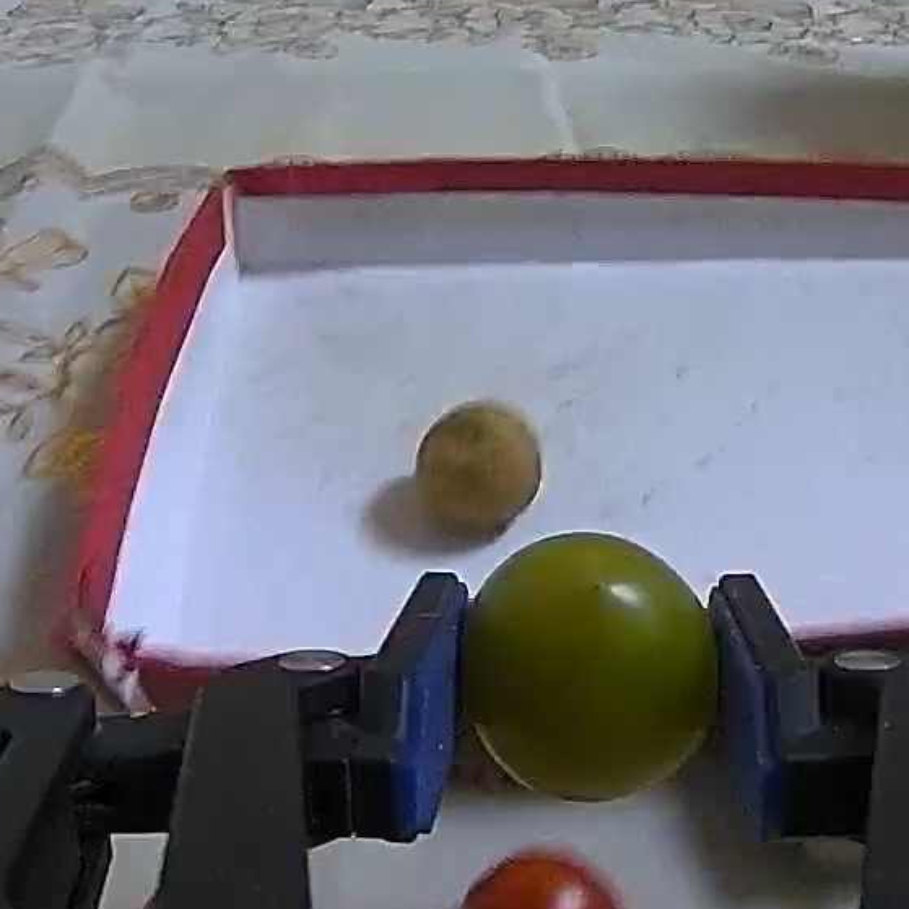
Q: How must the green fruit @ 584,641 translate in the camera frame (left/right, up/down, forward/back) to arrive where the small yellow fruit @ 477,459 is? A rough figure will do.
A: 1 inch to the left, 0 inches up, 5 inches forward.
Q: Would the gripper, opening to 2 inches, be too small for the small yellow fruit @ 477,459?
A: Nope.
